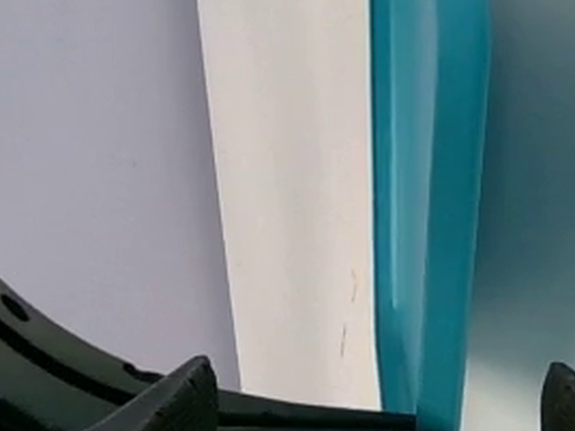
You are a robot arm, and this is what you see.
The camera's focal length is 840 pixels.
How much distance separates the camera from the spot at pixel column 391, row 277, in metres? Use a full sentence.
In camera coordinates, the spot at pixel column 391, row 277 has a depth of 0.373 m.
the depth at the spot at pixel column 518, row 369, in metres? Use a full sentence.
The spot at pixel column 518, row 369 appears at a camera distance of 0.312 m.
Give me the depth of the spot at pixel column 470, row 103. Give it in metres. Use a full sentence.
Relative to the camera, the spot at pixel column 470, row 103 sits at a depth of 0.184 m.
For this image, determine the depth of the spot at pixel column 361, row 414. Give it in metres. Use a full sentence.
The camera is separated from the spot at pixel column 361, row 414 by 0.206 m.
